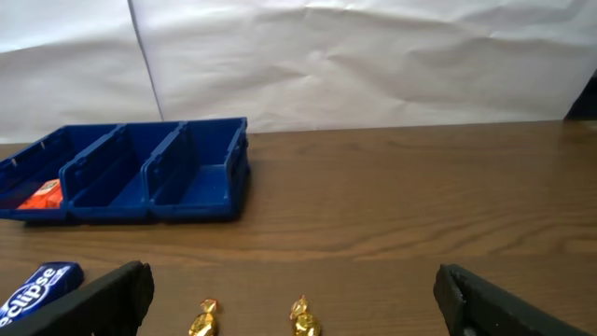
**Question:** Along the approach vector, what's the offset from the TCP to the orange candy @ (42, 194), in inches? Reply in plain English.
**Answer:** The forward distance from the fingertips along the gripper's axis to the orange candy @ (42, 194) is 9.8 inches.

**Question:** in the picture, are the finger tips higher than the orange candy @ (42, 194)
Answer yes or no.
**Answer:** No.

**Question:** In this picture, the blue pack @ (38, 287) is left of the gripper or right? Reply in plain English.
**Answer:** Horizontally, the blue pack @ (38, 287) is offset from the gripper to the left.

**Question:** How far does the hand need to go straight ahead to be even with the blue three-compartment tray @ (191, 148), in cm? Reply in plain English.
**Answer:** Only counting the approach direction, the blue three-compartment tray @ (191, 148) is forward of the fingertip plane by 34.2 centimetres.

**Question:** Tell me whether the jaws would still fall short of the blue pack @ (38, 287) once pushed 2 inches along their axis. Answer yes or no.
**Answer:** yes

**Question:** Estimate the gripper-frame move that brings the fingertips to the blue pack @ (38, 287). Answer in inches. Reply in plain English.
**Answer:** The TCP reaches the blue pack @ (38, 287) after a tool-frame translation of 9.2 inches left, 5.8 inches down and 4.4 inches forward.

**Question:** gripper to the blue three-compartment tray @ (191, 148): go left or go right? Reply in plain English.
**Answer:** To line up with the blue three-compartment tray @ (191, 148), the gripper must shift left.

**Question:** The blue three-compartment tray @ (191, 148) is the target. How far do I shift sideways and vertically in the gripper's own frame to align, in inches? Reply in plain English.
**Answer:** In the gripper's frame, pointing the fingers straight at the blue three-compartment tray @ (191, 148) calls for a shift of 6.5 inches left and 4.5 inches down.

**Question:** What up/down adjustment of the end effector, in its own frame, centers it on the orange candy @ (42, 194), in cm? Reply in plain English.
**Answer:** The up/down move of the end effector in its own frame that lines it up with the orange candy @ (42, 194) is 13.8 centimetres down.

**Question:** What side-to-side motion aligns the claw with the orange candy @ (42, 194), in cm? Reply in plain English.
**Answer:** The horizontal offset in the image from the tool tip to the orange candy @ (42, 194) is 33.3 centimetres left.

